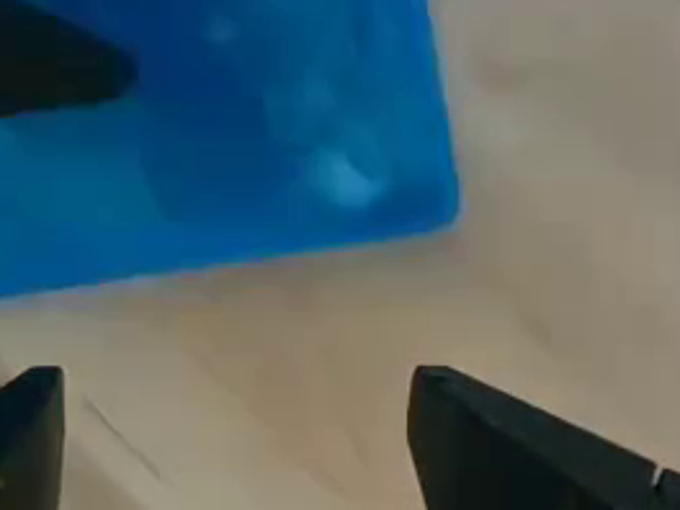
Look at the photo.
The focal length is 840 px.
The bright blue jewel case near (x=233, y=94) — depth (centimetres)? Approximately 19.6 centimetres.
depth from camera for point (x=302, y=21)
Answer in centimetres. Around 19.2 centimetres.
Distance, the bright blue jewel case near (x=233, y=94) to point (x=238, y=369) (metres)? I'd say 0.065 metres.
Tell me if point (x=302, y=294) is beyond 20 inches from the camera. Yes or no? No.
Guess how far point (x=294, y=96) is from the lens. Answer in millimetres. Maybe 195 millimetres.
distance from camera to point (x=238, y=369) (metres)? That's 0.201 metres.
